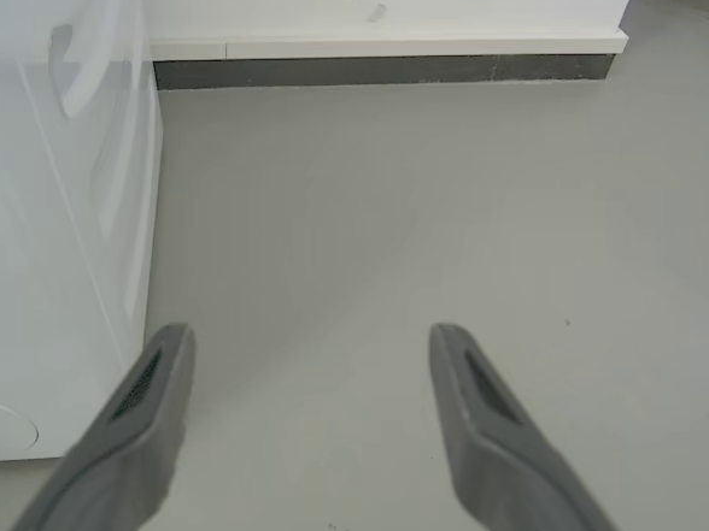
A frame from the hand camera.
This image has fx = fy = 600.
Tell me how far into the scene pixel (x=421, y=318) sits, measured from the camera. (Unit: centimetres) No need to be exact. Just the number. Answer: 63
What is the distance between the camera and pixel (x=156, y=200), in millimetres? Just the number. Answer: 711
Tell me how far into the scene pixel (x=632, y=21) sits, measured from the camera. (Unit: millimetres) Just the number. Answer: 1132
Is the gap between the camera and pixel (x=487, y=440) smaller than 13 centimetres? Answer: Yes
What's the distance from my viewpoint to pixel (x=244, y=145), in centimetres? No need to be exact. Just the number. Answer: 81
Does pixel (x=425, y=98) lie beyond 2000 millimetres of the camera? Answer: No
